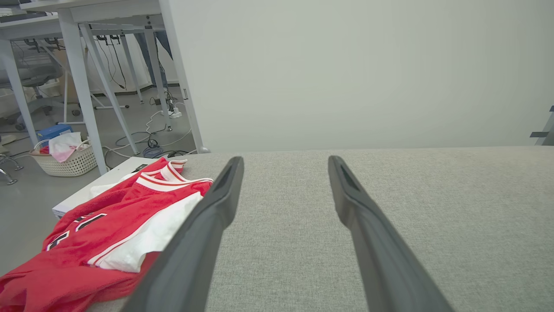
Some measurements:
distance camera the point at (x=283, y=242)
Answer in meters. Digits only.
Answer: 0.26
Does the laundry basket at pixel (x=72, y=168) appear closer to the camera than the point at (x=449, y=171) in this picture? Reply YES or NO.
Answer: NO
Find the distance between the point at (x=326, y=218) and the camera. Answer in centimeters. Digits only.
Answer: 29
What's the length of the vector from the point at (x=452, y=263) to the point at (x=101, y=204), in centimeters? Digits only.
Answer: 49
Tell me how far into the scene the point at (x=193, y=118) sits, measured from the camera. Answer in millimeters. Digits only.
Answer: 724
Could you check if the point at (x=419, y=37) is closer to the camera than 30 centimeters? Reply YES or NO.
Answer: NO
